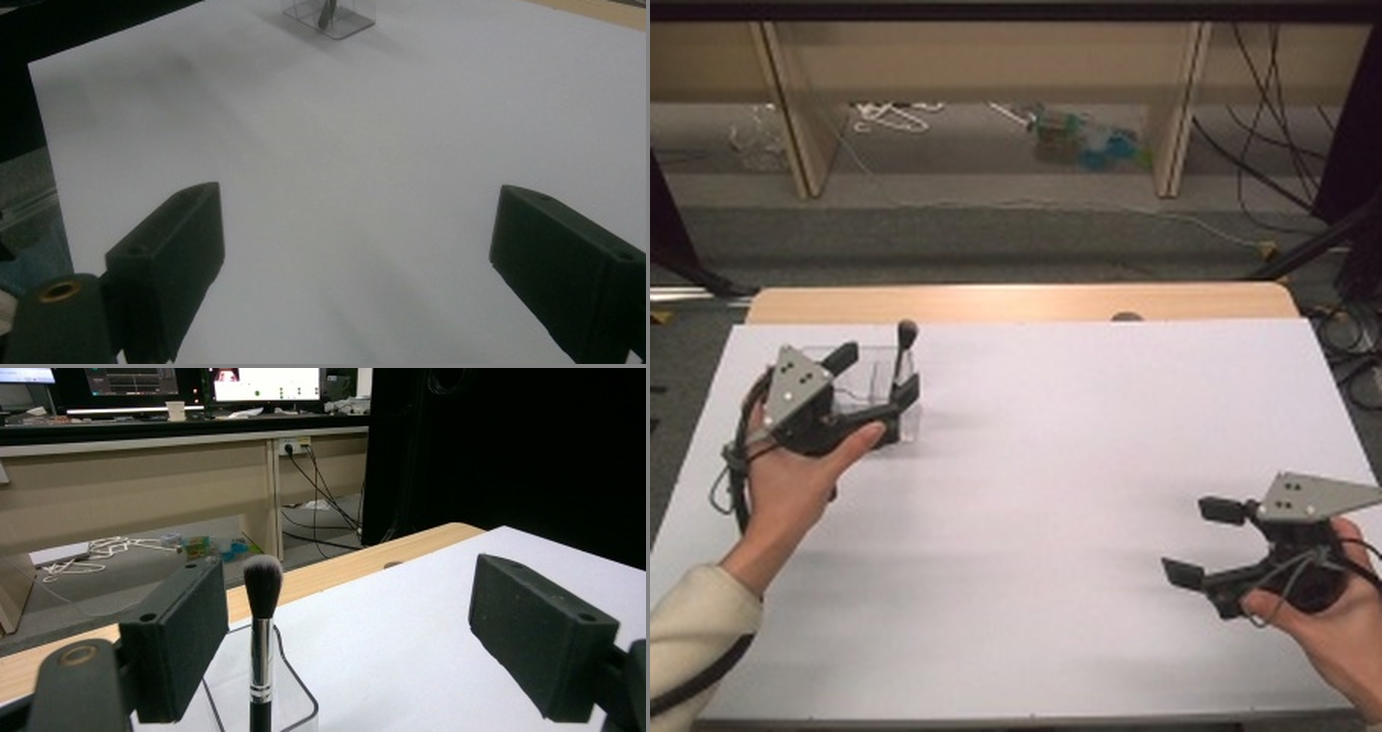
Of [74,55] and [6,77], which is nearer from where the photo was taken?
[74,55]

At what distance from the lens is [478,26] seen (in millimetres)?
392

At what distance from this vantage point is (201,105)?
0.37 meters

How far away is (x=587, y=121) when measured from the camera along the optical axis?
0.28 m

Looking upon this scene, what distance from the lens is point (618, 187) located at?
0.776 feet

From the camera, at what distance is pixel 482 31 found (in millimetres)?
381

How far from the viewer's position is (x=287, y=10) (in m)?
0.48

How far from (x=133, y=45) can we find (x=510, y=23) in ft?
1.56

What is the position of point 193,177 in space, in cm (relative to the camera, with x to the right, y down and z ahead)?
(-11.0, -0.4, 30.5)

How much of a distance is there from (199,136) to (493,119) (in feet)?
0.86

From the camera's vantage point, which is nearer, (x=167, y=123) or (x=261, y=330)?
(x=261, y=330)

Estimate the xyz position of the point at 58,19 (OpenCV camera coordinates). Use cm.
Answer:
(-55.0, -34.0, 73.8)

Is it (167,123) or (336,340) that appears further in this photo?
(167,123)

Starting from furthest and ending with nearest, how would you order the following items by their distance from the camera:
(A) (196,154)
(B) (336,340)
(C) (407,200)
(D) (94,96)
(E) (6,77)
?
(E) (6,77) > (D) (94,96) > (A) (196,154) > (C) (407,200) > (B) (336,340)

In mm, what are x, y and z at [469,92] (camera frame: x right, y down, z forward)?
(131, -79, 319)

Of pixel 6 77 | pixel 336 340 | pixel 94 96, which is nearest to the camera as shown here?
pixel 336 340

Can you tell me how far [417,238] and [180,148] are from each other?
0.23 meters

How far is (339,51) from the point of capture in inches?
15.63

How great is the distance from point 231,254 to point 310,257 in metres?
0.06

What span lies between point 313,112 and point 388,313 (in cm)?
19.5

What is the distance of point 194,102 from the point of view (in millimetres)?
376

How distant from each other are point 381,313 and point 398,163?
0.385 feet

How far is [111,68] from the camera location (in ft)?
1.48
